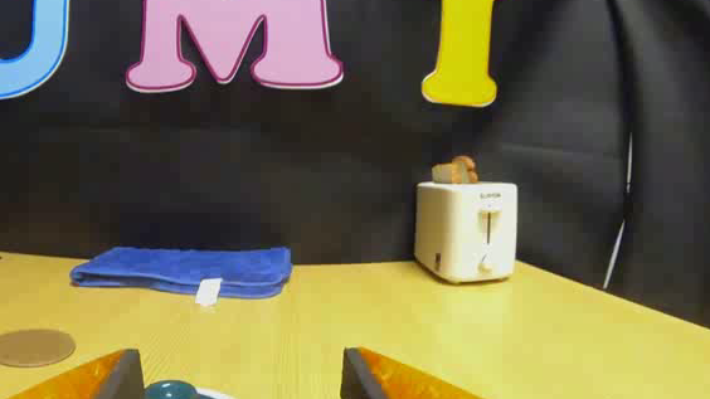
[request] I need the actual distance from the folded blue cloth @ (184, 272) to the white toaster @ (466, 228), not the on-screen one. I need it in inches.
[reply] 17.5 in
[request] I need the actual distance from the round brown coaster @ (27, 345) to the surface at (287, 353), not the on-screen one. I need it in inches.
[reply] 10.3 in
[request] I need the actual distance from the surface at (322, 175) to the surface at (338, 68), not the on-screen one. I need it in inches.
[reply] 8.5 in
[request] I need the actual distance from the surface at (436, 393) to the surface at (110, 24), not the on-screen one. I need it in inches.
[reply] 28.7 in
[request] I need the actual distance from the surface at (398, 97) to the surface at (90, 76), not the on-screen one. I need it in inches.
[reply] 21.6 in
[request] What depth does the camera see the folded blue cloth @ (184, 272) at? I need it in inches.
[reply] 23.2 in
